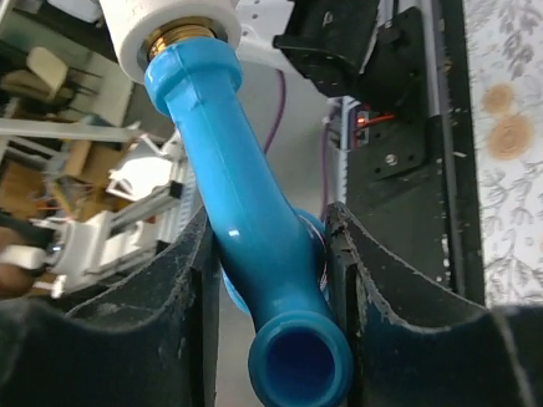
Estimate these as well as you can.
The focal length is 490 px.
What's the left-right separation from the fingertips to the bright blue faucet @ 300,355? Right by 0.5cm
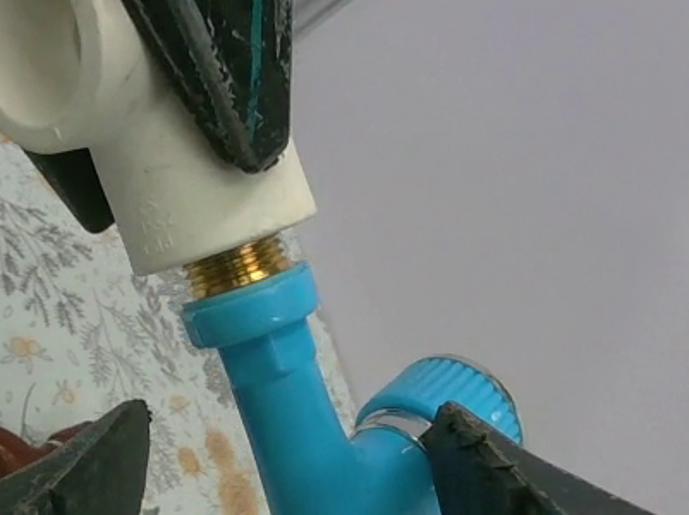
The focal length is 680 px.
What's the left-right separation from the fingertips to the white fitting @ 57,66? Left by 3.6cm
